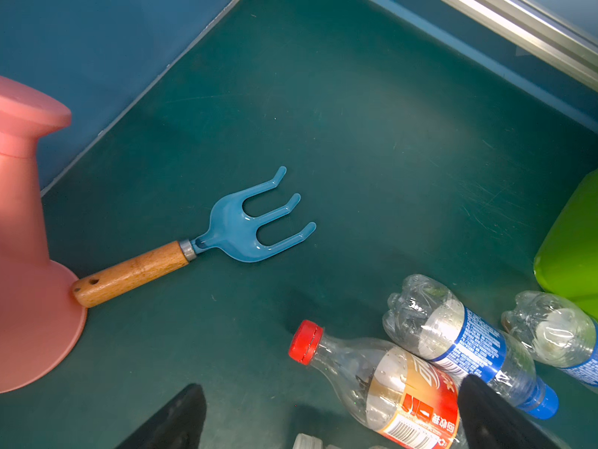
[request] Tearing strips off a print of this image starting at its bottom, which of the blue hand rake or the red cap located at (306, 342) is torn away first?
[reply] the red cap
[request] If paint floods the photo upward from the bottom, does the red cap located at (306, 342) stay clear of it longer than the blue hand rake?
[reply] no
